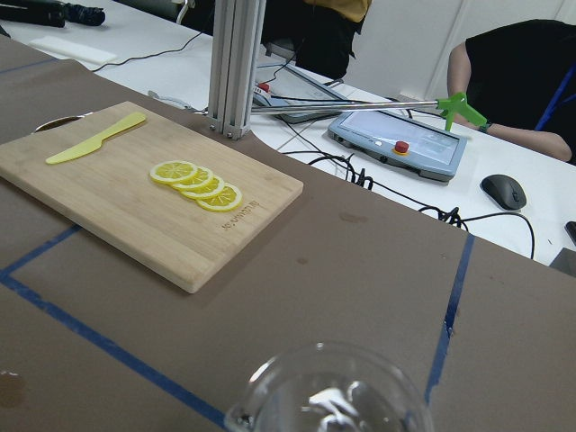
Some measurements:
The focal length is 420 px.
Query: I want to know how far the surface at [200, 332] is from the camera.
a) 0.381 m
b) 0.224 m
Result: a
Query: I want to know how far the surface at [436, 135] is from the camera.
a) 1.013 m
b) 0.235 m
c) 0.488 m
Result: a
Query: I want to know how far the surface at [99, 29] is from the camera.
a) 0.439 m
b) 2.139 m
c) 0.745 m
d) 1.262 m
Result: d
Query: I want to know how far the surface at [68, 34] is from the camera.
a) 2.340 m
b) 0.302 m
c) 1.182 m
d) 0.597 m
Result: c
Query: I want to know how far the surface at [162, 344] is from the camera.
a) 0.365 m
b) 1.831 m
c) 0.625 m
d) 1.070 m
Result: a
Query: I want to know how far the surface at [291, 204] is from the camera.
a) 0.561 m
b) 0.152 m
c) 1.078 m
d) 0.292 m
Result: a
